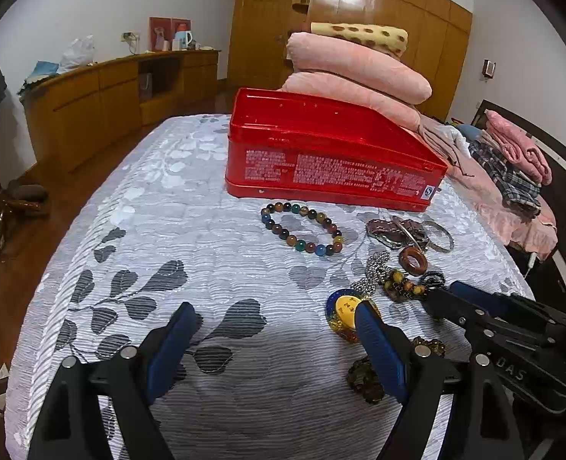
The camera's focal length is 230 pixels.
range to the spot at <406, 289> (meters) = 0.153
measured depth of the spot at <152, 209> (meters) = 0.186
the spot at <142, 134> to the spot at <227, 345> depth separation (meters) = 1.298
